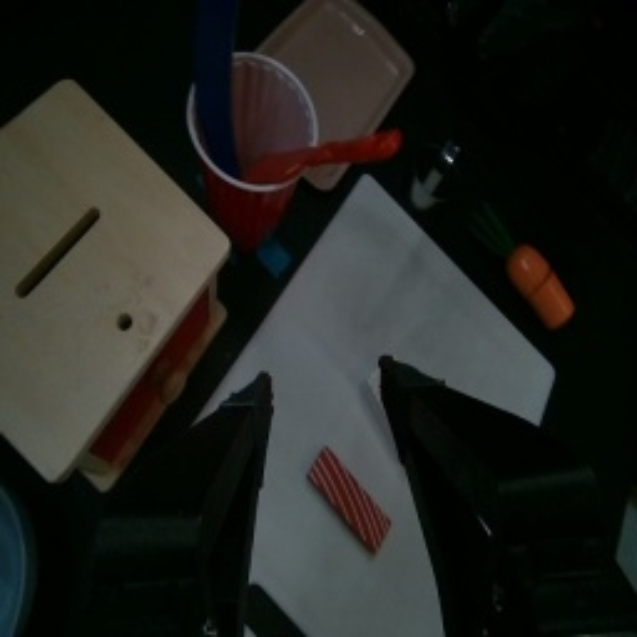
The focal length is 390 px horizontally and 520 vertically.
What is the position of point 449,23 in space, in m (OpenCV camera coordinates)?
(0.169, -0.293, 0.506)

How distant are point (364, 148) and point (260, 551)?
24.6cm

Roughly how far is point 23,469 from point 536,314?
491 mm

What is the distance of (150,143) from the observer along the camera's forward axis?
38.4 centimetres

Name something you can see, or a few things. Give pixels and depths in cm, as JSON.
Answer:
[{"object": "white cutting board", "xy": [399, 324], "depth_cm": 38.8}, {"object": "salmon slice", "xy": [347, 496], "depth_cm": 32.9}]

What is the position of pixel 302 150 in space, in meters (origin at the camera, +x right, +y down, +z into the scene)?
(-0.013, -0.098, 0.298)

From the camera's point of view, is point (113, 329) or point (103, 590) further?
point (113, 329)

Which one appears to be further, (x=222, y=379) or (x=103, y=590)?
(x=222, y=379)

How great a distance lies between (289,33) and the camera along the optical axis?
0.446 meters

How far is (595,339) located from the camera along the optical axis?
0.435 metres

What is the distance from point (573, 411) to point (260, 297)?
1.106 feet

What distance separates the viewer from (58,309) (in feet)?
0.730

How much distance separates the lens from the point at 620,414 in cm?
41.7

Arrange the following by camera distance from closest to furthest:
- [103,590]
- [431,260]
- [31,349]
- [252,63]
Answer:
[103,590], [31,349], [252,63], [431,260]

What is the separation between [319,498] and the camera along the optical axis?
1.087ft

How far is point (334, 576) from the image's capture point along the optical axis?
31.9 centimetres

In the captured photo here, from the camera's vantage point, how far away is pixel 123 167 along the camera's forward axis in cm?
25.2
